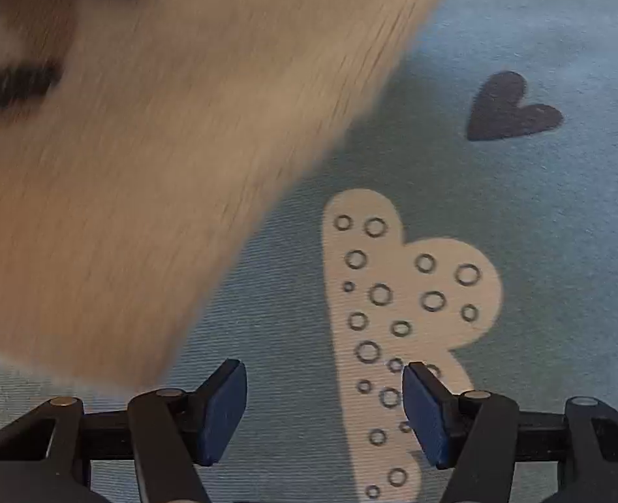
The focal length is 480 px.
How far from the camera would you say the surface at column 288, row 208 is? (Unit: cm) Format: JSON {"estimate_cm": 20.6}
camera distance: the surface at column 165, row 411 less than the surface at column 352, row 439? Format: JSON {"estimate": true}
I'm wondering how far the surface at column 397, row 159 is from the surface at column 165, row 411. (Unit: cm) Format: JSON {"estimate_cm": 14.3}
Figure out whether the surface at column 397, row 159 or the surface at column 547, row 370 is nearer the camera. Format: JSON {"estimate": "surface at column 547, row 370"}
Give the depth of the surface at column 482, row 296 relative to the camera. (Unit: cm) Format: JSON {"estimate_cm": 17.5}
